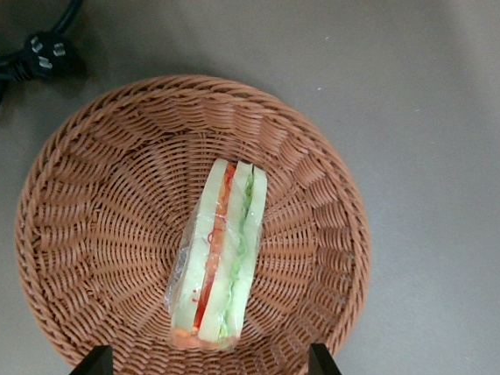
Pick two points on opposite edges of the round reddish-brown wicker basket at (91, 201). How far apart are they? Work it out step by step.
Actual size ≈ 28.9 cm
Opposite edges: (68, 361), (315, 128)
Size in the image = √((315 − 68)² + (361 − 128)²) = 340 px
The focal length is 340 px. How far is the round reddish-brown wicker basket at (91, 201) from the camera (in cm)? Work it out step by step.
Distance from the camera = focal length × actual size / size in the image = 340 × 28.9 / 340 = 28.9 cm
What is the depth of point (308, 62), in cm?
30.2
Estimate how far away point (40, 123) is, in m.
0.311
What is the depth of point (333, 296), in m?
0.303
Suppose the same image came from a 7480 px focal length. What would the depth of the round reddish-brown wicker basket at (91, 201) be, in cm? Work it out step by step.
Distance from the camera = focal length × actual size / size in the image = 7480 × 28.9 / 340 = 635.8 cm
